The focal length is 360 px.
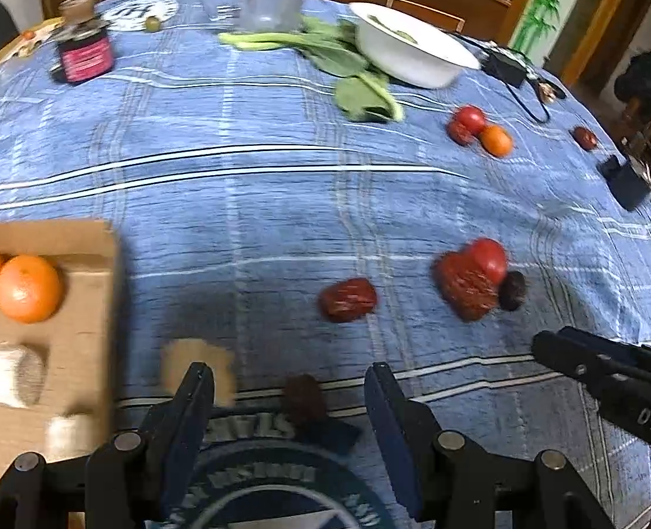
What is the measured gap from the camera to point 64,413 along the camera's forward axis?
123mm

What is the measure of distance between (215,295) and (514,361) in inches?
7.15

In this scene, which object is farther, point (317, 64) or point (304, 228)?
point (317, 64)

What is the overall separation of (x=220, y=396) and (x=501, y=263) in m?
0.179

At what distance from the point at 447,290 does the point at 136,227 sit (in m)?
0.185

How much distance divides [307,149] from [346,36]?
23.5 centimetres

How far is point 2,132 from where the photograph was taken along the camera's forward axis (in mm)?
184

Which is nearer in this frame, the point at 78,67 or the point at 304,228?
the point at 304,228

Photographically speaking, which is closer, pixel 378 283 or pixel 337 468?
pixel 337 468

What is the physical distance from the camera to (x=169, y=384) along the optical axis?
0.130 meters

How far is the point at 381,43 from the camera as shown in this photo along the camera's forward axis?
0.303 meters

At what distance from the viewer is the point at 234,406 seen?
0.151 m

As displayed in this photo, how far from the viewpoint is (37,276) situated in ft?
0.431

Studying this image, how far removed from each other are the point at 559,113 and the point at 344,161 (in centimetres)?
47.0

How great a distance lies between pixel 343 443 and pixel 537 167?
0.337m

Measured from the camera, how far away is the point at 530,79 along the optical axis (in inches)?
18.96

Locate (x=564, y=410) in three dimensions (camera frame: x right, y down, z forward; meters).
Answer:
(0.162, 0.094, 0.187)

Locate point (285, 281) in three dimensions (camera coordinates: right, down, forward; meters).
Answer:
(-0.021, 0.009, 0.191)

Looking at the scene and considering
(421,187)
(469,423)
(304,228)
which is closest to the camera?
(469,423)

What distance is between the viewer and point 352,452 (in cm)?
15.2

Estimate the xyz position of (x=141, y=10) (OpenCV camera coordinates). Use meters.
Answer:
(-0.239, -0.353, 0.353)

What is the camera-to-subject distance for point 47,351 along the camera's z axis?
5.34 inches

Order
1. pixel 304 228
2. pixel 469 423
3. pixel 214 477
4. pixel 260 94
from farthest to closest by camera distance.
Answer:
pixel 260 94 → pixel 304 228 → pixel 469 423 → pixel 214 477
